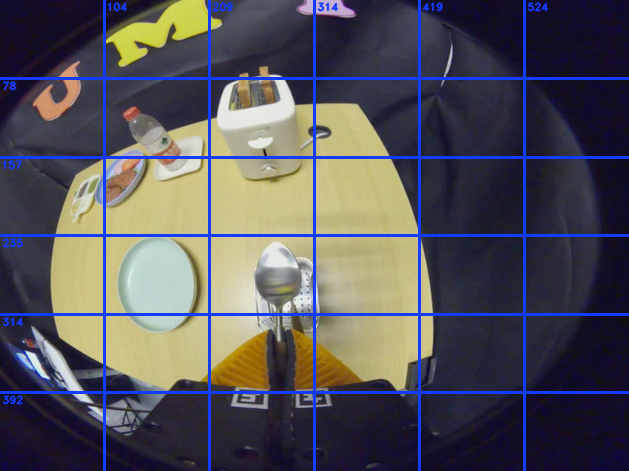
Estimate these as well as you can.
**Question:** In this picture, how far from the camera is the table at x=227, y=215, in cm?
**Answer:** 37.8 centimeters

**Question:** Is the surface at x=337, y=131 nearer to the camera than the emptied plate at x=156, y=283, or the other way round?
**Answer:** the emptied plate at x=156, y=283

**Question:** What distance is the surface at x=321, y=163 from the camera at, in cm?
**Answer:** 42.7 centimeters

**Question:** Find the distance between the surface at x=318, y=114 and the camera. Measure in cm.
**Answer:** 49.0 centimeters

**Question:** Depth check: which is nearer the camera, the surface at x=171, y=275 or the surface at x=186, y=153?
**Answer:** the surface at x=171, y=275

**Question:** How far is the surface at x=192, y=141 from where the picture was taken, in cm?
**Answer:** 43.7 centimeters

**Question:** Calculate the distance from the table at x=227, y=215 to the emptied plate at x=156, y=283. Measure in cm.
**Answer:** 21.2 centimeters

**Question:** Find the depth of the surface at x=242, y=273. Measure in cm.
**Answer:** 34.0 centimeters

